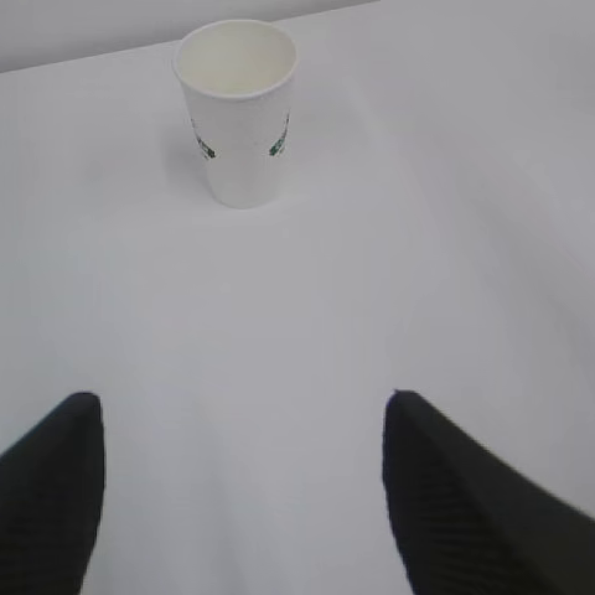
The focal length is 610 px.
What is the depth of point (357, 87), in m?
0.567
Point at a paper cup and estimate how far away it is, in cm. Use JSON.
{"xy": [238, 110], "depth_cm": 39.2}
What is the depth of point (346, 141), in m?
0.523
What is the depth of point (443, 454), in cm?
8.9
